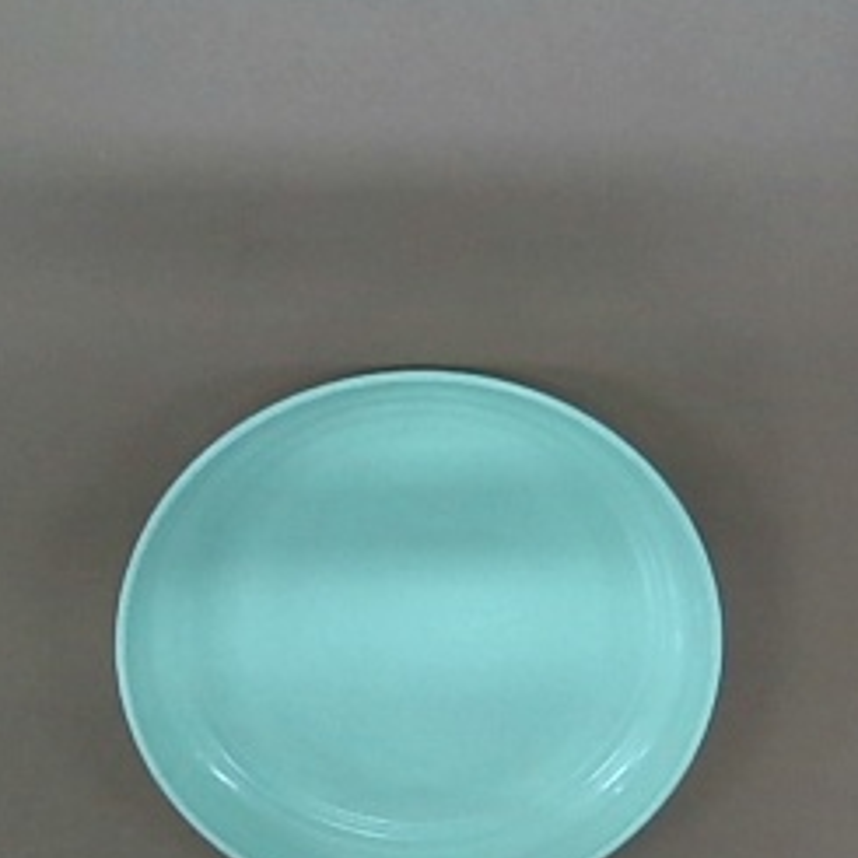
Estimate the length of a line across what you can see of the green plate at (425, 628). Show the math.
True size ≈ 19.7 cm
Opposite edges: (117, 642), (719, 642)
Size in pixels = 719 - 117 = 602 px
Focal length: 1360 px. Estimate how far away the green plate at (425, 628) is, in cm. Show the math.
Depth = focal length * true size / size in pixels = 1360 * 19.7 / 602 = 44.5 cm
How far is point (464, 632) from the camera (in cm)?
46.5
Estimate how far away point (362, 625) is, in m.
0.462
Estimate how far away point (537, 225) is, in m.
0.430
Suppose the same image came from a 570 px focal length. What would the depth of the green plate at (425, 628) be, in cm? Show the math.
Depth = focal length * true size / size in pixels = 570 * 19.7 / 602 = 18.7 cm
